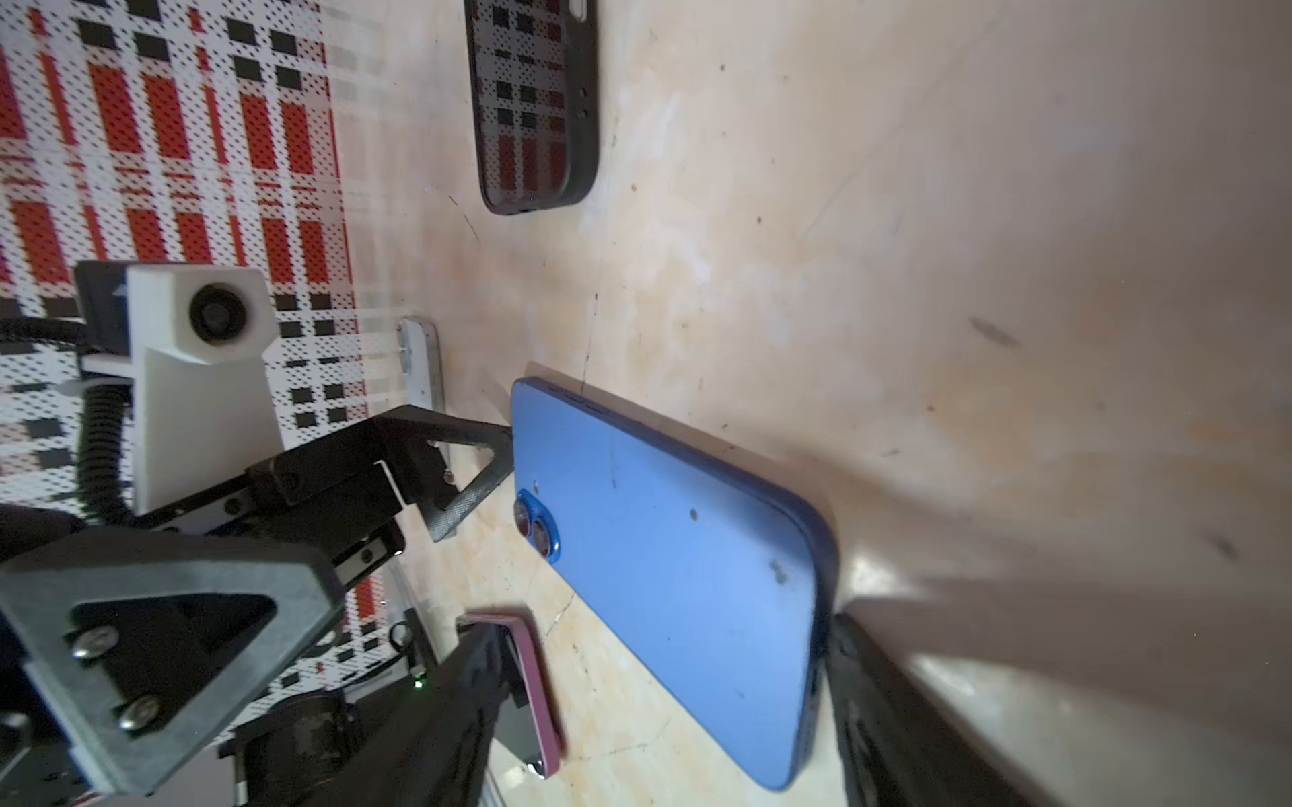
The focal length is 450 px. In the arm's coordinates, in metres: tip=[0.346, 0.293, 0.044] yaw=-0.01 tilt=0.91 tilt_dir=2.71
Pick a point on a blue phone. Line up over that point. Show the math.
Blue phone: pixel (697, 556)
Where the gripper would land: (727, 605)
Offset right in the picture: about -0.010 m
Offset up in the picture: about 0.009 m
Picture right, in the arm's axes = (cos(yaw), sin(yaw)) = (cos(-0.01), sin(-0.01)) = (1.000, -0.010)
Picture up, in the arm's axes = (-sin(yaw), cos(yaw)) = (0.010, 1.000)
Move = offset right * picture right + offset up * picture up = -0.010 * (1.000, -0.010) + 0.009 * (0.010, 1.000) = (-0.010, 0.009) m
Target = tip + move = (0.346, 0.293) + (-0.010, 0.009) = (0.336, 0.302) m
Distance to move = sqrt((-0.010)^2 + 0.009^2) = 0.013 m
Already lined up (within 0.02 m)? 0.013 < 0.02, so yes
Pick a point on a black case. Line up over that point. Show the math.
Black case: pixel (531, 46)
Where the gripper would land: (727, 605)
Offset right in the picture: about -0.071 m
Offset up in the picture: about 0.142 m
Picture right, in the arm's axes = (cos(yaw), sin(yaw)) = (cos(-0.01), sin(-0.01)) = (1.000, -0.010)
Picture up, in the arm's axes = (-sin(yaw), cos(yaw)) = (0.010, 1.000)
Move = offset right * picture right + offset up * picture up = -0.071 * (1.000, -0.010) + 0.142 * (0.010, 1.000) = (-0.070, 0.143) m
Target = tip + move = (0.346, 0.293) + (-0.070, 0.143) = (0.276, 0.436) m
Distance to move = sqrt((-0.070)^2 + 0.143^2) = 0.159 m
Already lined up (within 0.02 m)? 0.159 >= 0.02, so no
